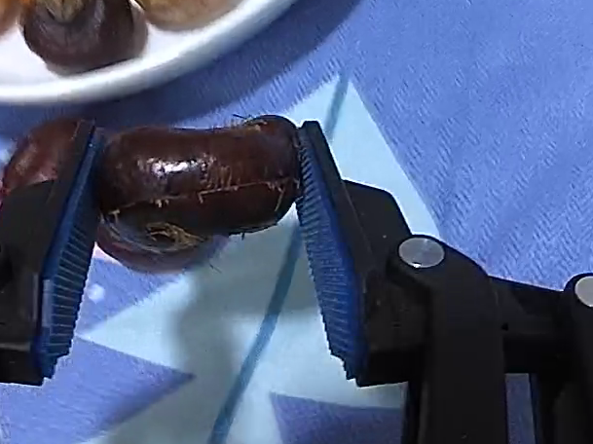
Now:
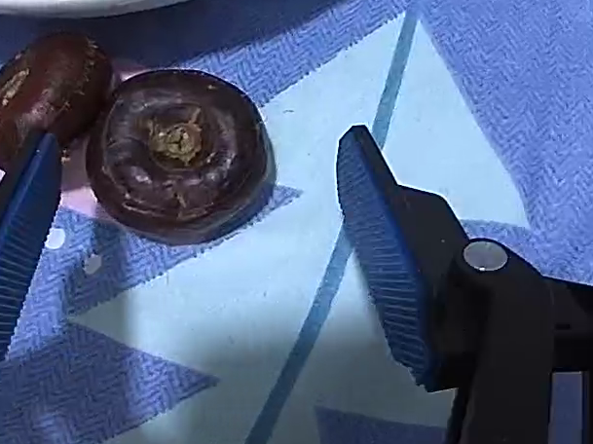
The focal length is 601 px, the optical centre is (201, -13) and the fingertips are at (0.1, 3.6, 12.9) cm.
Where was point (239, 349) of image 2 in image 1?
[209, 349]
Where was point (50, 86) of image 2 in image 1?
[53, 159]
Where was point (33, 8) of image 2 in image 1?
[37, 98]
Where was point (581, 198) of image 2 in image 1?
[489, 217]
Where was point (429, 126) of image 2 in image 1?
[357, 167]
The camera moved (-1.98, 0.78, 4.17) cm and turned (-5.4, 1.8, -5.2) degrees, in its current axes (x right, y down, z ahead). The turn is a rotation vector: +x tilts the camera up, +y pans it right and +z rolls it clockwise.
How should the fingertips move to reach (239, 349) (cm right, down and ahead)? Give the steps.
In image 1: (209, 349)
Lens distortion: too large to triangulate
Depth by eye ≈ 11.8 cm
Right of the camera ≈ 0.8 cm
Down from the camera ≈ 8.2 cm
Offset = (right, down, depth) - fingertips = (0.8, 8.2, 11.8) - (0.1, 3.6, 12.9) = (0.7, 4.6, -1.1) cm
If I closed now, would that point be between the fingertips? no
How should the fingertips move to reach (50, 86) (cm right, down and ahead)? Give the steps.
In image 1: (53, 159)
Lens distortion: too large to triangulate
Depth by eye ≈ 13.9 cm
Right of the camera ≈ -3.6 cm
Down from the camera ≈ 2.4 cm
Offset = (right, down, depth) - fingertips = (-3.6, 2.4, 13.9) - (0.1, 3.6, 12.9) = (-3.7, -1.2, 1.0) cm
If I closed now, would that point be between the fingertips? maybe
